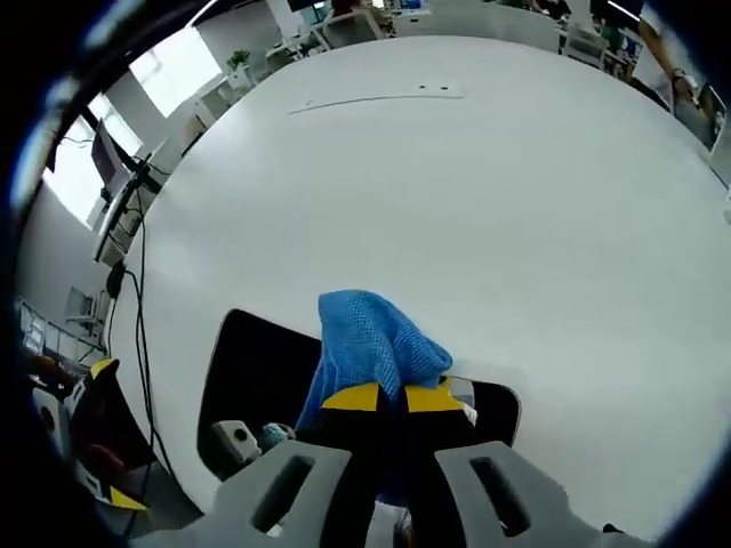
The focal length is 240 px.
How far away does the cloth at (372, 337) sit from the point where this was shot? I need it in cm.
11.4
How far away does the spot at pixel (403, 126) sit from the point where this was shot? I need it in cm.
24.0
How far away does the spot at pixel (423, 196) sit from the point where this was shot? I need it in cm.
18.7
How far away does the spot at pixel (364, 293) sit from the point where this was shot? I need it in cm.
13.4
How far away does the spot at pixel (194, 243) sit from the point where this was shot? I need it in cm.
24.7
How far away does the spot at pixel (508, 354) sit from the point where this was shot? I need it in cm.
12.5
